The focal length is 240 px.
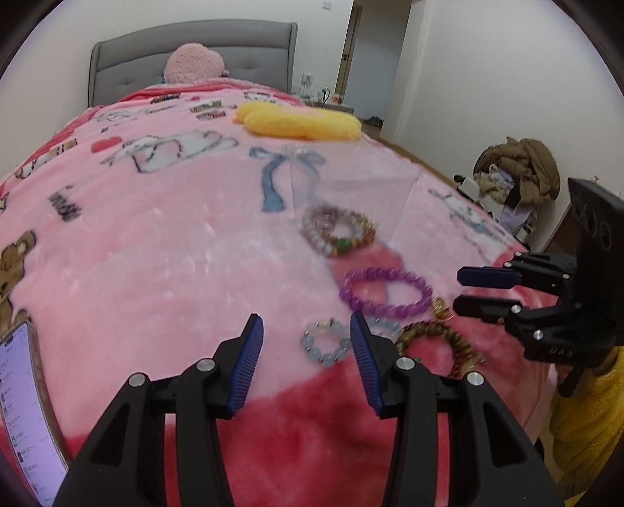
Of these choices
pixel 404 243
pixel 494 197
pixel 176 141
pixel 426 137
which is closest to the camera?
pixel 404 243

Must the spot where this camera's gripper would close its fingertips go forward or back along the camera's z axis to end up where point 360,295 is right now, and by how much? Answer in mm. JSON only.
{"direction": "forward", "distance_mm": 45}

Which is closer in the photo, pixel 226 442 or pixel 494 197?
pixel 226 442

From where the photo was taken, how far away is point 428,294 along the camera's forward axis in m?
0.18

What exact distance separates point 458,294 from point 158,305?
242 millimetres

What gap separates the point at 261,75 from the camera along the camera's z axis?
129.3 centimetres

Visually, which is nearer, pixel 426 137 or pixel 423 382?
pixel 423 382

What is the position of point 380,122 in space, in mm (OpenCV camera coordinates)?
(1168, -2286, 3308)

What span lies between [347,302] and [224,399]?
0.383 ft

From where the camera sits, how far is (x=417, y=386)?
62 millimetres

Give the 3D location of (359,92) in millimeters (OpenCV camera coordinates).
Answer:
(808, -2699, 3043)

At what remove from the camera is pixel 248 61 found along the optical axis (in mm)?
1196

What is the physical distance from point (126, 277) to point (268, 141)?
36.3 centimetres

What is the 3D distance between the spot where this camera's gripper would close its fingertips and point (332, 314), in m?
0.03

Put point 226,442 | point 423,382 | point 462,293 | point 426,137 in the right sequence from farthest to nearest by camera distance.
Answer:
1. point 426,137
2. point 462,293
3. point 226,442
4. point 423,382

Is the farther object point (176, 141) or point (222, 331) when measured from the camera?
point (176, 141)

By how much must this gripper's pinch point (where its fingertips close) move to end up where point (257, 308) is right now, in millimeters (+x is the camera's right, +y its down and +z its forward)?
(-32, -6, 17)

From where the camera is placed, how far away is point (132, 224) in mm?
183

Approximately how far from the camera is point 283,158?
13.38 inches

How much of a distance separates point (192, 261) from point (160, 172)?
7.63 inches

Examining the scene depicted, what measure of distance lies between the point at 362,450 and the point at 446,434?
54 mm

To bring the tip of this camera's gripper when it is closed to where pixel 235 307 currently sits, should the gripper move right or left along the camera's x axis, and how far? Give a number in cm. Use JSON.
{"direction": "left", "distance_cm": 4.6}

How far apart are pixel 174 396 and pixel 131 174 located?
32.3 cm

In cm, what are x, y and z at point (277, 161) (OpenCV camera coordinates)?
(-4.6, -15.0, 33.1)

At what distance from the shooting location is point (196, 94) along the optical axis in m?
0.93

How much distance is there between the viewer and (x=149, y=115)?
22.29 inches

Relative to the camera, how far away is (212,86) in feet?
3.40
